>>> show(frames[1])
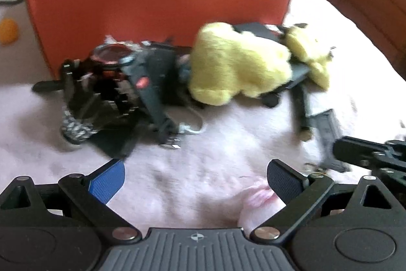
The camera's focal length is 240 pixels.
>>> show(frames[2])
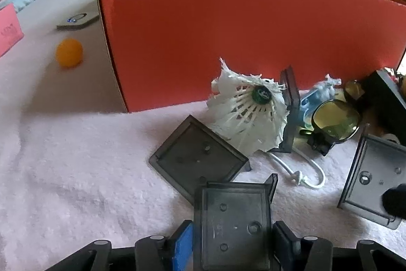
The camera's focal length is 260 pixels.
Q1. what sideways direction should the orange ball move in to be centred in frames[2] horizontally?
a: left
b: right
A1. b

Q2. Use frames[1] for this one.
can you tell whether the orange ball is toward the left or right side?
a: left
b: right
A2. a

